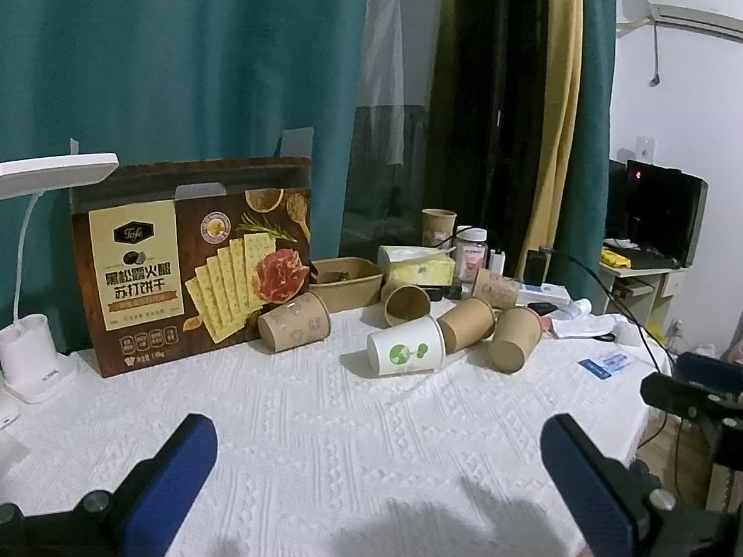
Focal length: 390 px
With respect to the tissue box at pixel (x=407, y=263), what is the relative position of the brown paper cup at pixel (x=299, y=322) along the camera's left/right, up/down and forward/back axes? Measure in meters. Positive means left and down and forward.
0.157, 0.095, -0.157
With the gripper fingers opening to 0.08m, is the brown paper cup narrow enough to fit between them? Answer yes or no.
Yes
